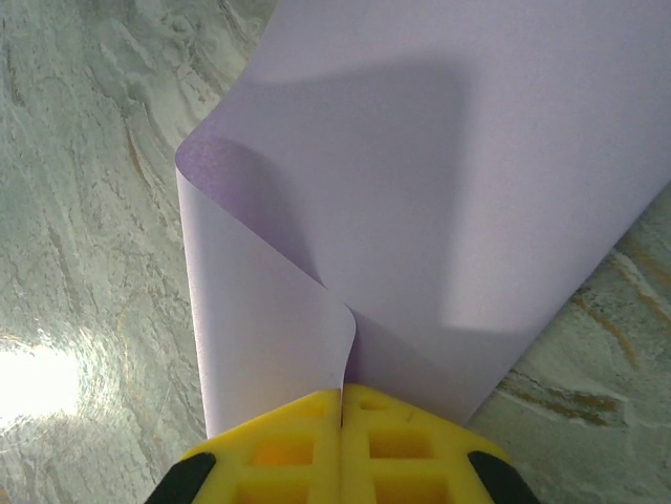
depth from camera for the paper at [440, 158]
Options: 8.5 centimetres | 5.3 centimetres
8.5 centimetres
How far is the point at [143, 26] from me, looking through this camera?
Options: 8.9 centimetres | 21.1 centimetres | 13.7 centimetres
13.7 centimetres
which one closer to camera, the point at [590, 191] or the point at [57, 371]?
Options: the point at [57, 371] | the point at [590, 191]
the point at [590, 191]
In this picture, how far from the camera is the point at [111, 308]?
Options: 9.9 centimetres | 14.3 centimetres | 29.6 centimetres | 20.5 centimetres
14.3 centimetres
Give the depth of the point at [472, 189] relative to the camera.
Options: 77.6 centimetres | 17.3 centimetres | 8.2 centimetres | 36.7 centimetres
8.2 centimetres
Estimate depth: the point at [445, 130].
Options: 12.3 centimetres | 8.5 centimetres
8.5 centimetres
